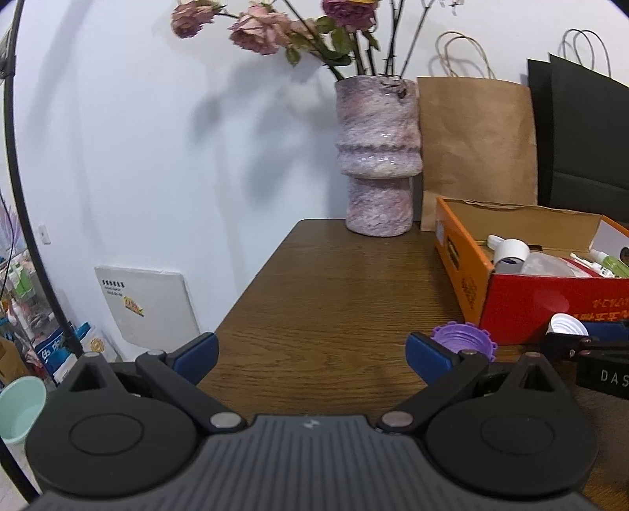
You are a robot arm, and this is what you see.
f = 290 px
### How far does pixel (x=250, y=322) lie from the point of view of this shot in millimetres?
~278 mm

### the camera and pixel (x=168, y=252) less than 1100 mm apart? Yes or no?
yes

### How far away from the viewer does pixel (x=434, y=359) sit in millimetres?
~108 mm

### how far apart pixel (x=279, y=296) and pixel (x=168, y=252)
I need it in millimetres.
~538 mm

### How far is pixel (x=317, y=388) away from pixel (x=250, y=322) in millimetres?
~106 mm

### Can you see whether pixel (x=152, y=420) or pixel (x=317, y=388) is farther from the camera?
pixel (x=317, y=388)

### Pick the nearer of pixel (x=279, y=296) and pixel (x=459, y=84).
pixel (x=279, y=296)

